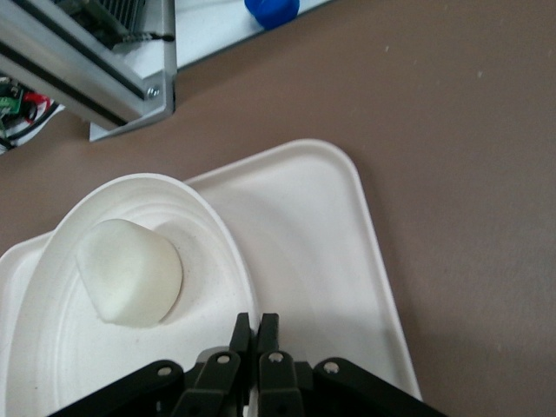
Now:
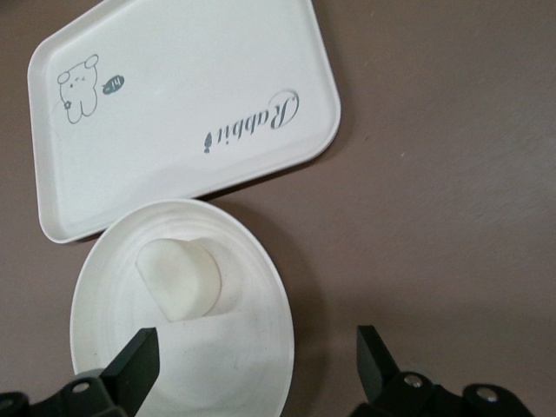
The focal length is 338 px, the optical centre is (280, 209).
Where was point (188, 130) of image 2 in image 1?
out of view
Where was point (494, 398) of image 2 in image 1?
on the gripper
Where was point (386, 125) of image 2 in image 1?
out of view
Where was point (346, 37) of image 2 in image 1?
[450, 379]
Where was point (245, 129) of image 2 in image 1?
out of view
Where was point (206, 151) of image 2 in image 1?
out of view
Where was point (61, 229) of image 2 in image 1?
out of view
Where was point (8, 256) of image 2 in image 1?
out of view
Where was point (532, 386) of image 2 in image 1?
out of view
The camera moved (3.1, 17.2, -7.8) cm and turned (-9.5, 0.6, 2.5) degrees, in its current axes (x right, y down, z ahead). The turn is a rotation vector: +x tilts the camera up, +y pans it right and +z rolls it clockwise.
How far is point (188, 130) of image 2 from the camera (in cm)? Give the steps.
Match in image 1: out of view, so can't triangulate
Depth ≈ 27.8 cm
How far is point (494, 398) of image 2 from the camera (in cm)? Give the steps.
Match in image 1: it moves with the camera, so can't triangulate
Depth ≈ 9.2 cm
